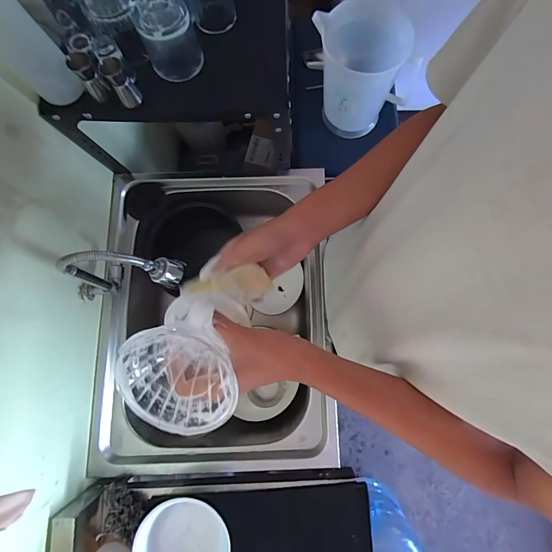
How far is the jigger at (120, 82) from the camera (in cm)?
52.9
